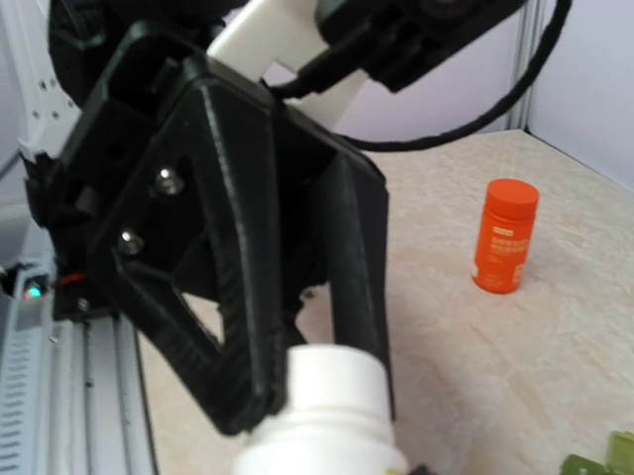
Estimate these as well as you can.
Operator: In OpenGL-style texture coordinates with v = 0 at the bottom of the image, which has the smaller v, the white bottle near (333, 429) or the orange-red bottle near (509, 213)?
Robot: The white bottle
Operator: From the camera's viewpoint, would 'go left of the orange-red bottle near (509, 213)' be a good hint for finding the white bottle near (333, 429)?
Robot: Yes
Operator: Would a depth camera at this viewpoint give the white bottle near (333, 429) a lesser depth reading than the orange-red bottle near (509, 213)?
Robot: Yes
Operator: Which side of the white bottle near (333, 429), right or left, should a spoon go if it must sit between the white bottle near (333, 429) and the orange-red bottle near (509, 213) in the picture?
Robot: Right
